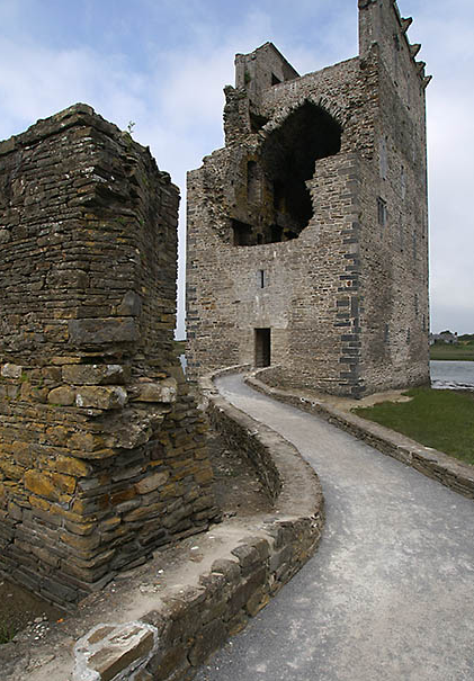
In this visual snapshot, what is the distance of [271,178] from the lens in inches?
811

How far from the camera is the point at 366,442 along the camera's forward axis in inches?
354

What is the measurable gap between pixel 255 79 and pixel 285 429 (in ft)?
54.0

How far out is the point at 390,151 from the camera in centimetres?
1768

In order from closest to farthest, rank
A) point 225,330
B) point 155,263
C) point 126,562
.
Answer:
point 126,562 → point 155,263 → point 225,330

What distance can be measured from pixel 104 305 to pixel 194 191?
1607cm

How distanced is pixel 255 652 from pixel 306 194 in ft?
75.6

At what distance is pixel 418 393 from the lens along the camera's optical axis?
16066mm

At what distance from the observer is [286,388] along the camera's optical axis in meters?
16.1

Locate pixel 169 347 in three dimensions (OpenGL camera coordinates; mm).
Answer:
(-809, -97, -5333)

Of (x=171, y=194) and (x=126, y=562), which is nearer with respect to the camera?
(x=126, y=562)

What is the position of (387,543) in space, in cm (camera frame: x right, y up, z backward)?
(175, -235, -478)

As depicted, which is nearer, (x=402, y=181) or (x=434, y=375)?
(x=402, y=181)

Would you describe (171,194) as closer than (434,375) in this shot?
Yes

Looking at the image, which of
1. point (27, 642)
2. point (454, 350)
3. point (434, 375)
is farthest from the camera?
point (454, 350)

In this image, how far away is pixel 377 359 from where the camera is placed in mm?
16412

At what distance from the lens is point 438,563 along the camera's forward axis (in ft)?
14.1

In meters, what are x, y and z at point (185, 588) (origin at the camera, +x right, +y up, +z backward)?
(-0.40, -1.91, -3.22)

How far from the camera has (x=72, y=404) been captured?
13.4 feet

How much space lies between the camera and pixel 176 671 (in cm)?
284

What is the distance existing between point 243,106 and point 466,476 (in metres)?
17.8

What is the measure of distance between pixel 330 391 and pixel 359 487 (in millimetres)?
8766

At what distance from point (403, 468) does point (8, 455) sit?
6077 millimetres
